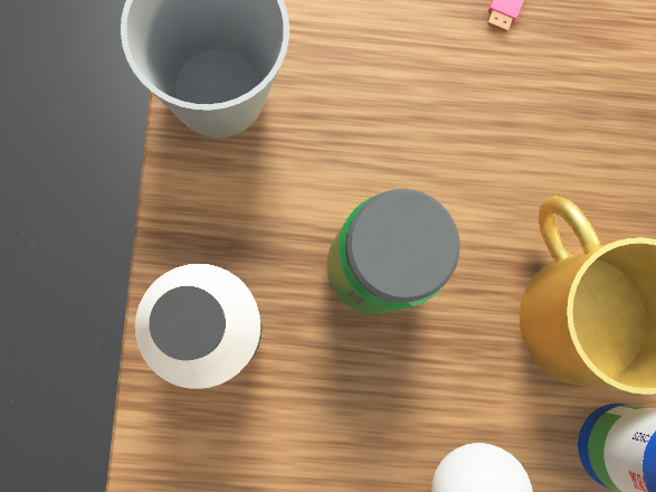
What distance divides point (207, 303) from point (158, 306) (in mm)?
20

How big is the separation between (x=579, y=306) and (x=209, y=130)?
253mm

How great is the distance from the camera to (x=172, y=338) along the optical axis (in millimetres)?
298

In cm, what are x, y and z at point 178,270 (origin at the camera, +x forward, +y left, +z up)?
(34.6, 7.0, -1.1)

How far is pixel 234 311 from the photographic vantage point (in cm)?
32.9

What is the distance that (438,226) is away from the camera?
0.367 metres

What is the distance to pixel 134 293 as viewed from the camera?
456mm

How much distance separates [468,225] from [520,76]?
105mm

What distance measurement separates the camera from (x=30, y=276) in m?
1.132

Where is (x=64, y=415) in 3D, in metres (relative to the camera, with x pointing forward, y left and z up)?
(1.109, 0.395, -0.254)

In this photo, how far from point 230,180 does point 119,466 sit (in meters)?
0.186

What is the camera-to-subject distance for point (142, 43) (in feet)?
1.321

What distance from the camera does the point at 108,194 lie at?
1.157 metres

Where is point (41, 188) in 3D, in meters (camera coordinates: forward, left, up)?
(1.150, 0.444, 0.089)

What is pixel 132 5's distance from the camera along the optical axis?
0.380 metres

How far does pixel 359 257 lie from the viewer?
362 millimetres
